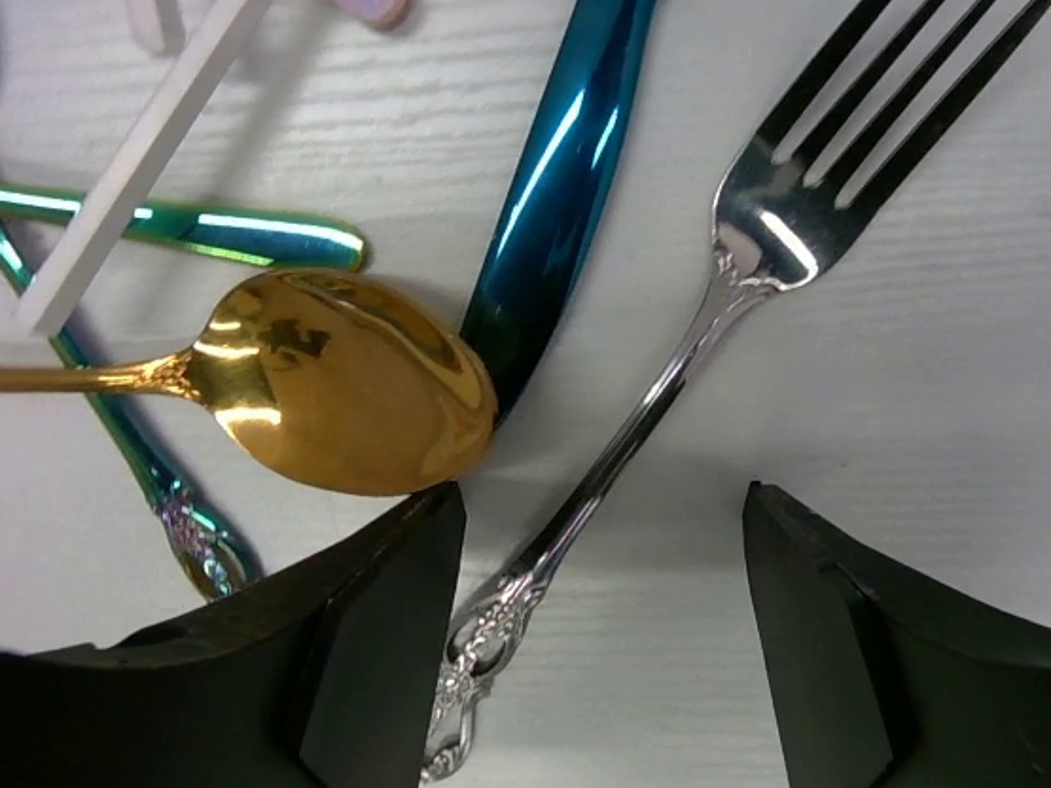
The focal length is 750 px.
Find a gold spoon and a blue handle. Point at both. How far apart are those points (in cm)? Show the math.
Gold spoon: at (349, 381), depth ≈ 11.8 cm
Blue handle: at (569, 156), depth ≈ 13.2 cm
Gap in the image plane ≈ 5.3 cm
Depth gap = 13.2 - 11.8 = 1.4 cm
Total distance = √(gap in the image plane² + depth gap²) = √(5.3² + 1.4²) = 5.5 cm
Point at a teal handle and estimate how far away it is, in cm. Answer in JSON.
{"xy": [247, 230], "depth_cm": 14.0}
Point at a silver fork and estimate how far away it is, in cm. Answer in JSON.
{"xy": [758, 230], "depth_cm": 13.7}
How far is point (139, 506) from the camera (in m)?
0.157
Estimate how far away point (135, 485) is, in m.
0.155
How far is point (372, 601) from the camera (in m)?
0.097
